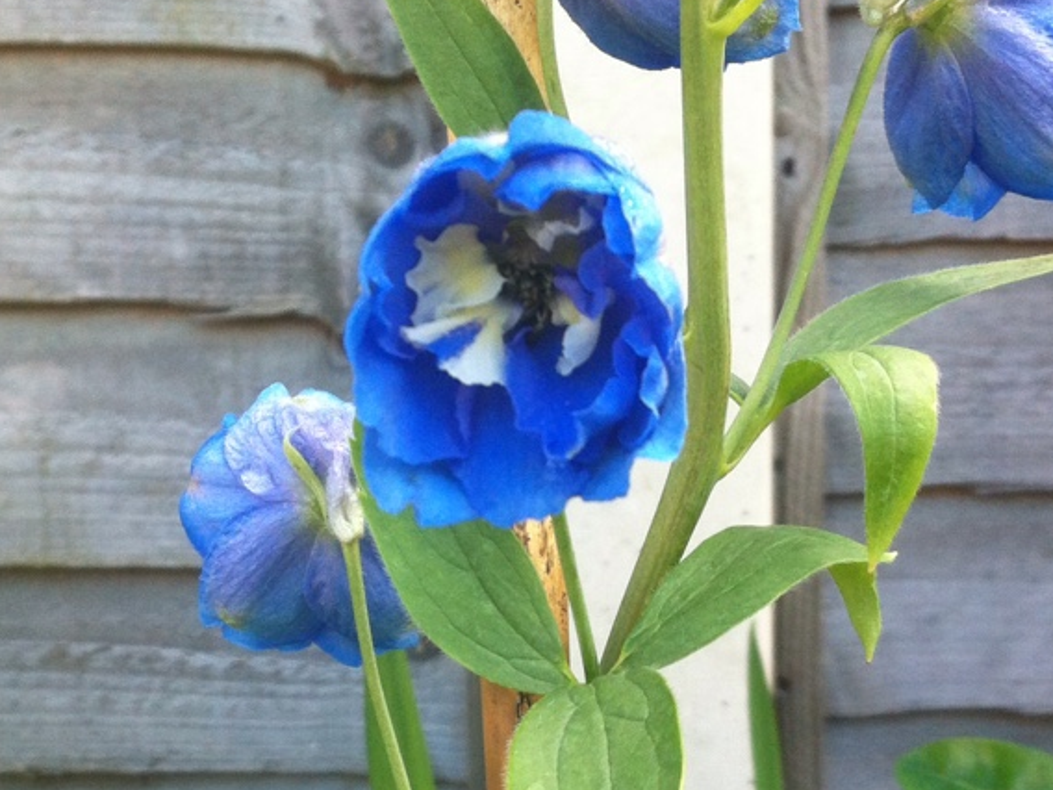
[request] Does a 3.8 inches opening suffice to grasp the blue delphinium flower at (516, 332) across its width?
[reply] Yes
